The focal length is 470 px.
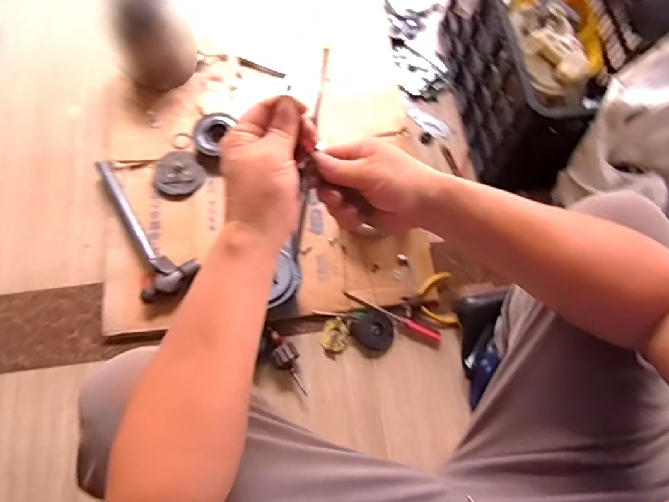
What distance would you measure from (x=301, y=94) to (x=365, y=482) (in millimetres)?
840

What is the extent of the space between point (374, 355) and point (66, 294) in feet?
1.966

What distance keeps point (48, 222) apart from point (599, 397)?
3.256 ft

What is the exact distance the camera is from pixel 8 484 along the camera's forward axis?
788 millimetres

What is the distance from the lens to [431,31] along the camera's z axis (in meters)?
1.155

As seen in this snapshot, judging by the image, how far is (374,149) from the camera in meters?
0.431

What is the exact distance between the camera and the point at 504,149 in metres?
0.886

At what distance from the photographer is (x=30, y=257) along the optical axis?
930 mm

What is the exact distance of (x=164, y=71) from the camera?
1.035m

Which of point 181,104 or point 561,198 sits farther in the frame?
point 181,104

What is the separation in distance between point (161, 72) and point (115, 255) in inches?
16.52

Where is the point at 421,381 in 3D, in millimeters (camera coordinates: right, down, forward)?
(159, 238, 861)

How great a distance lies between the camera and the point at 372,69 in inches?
43.01

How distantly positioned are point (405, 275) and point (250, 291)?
0.578m

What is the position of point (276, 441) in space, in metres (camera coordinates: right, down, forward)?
(-0.054, 0.176, 0.437)

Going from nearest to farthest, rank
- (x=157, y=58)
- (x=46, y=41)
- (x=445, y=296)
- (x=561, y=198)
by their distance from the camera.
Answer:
(x=561, y=198) → (x=445, y=296) → (x=157, y=58) → (x=46, y=41)

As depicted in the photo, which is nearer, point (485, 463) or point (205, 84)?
point (485, 463)

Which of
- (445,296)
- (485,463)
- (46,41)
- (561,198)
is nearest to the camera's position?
(485,463)

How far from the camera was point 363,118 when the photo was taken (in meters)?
1.048

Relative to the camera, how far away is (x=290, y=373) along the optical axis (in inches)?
33.24

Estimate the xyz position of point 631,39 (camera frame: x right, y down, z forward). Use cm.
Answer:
(66.0, -47.0, 104.6)

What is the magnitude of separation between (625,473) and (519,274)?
8.43 inches
